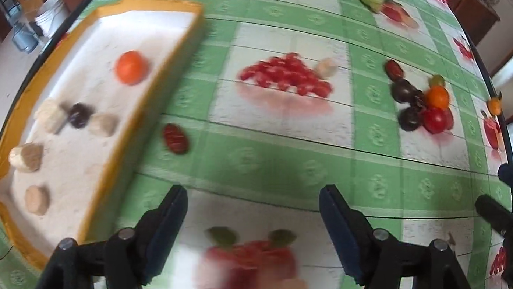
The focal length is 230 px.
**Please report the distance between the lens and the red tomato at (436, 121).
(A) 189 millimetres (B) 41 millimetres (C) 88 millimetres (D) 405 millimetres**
(A)

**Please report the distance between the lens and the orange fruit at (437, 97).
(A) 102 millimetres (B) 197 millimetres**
(B)

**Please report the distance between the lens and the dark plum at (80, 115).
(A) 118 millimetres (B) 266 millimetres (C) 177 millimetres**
(C)

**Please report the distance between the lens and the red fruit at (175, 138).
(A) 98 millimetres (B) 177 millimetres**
(B)

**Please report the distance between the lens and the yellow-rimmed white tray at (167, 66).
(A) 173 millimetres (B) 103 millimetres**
(A)

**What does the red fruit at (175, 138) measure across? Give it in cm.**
2.0 centimetres.

